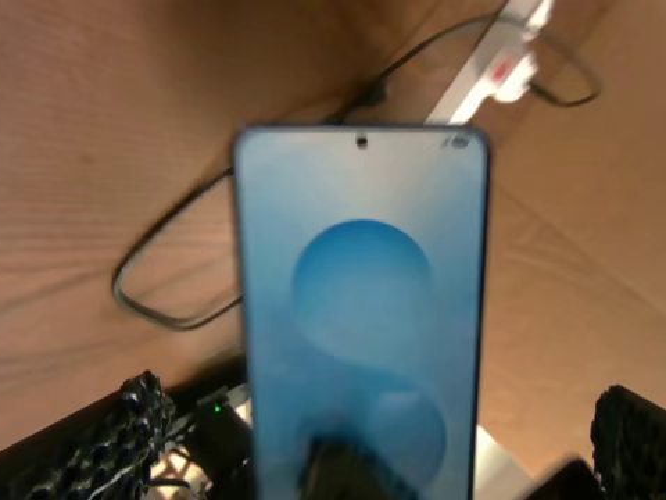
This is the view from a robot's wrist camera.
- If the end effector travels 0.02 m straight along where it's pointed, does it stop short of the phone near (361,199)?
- Yes.
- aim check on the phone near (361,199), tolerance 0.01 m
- No.
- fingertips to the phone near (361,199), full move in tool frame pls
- Left 0.005 m / up 0.030 m / forward 0.047 m.
